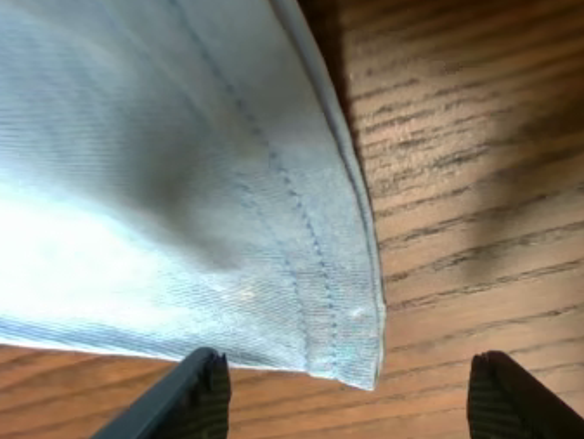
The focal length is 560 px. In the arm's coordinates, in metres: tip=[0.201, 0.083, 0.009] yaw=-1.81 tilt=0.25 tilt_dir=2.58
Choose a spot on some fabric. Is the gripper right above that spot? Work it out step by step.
Fabric: pixel (80, 183)
Where the gripper would land: (353, 301)
Error right in the image ≈ -0.044 m
Error up in the image ≈ 0.029 m
Image right, in the arm's axes = (cos(yaw), sin(yaw)) = (cos(-1.81), sin(-1.81)) = (-0.237, -0.972)
Image up, in the arm's axes = (-sin(yaw), cos(yaw)) = (0.972, -0.237)
Move = error right * image right + error up * image up = -0.044 * (-0.237, -0.972) + 0.029 * (0.972, -0.237) = (0.039, 0.036) m
New position = tip + move = (0.201, 0.083) + (0.039, 0.036) = (0.240, 0.119) m
Distance to move = sqrt(0.039^2 + 0.036^2) = 0.053 m
Lined up (within 0.02 m)? 0.053 >= 0.02, so no
